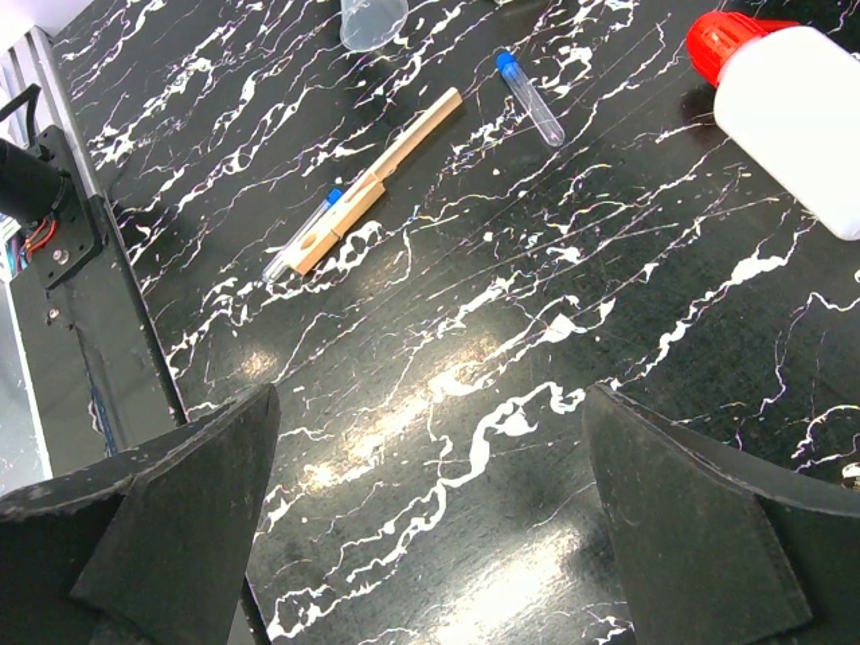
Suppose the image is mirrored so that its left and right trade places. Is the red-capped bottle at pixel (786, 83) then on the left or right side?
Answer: Left
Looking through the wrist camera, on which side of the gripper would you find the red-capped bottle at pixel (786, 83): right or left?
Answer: Right
